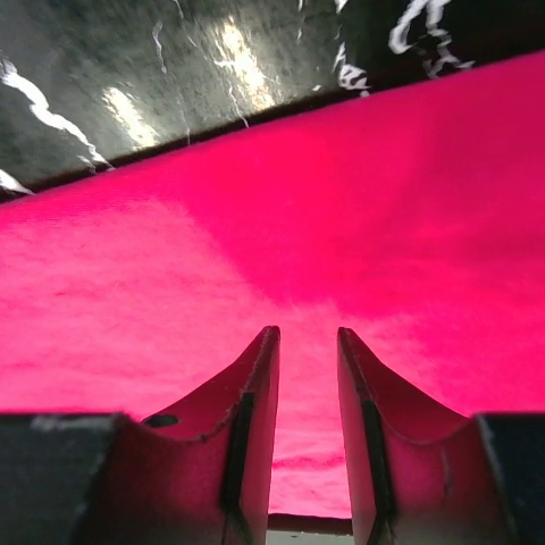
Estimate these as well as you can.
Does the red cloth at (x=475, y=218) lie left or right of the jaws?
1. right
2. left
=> 1. right
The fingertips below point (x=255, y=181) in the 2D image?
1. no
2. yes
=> 2. yes
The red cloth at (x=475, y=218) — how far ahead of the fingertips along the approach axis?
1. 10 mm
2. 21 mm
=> 1. 10 mm
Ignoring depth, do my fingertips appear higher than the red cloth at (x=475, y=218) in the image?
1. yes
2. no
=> 2. no
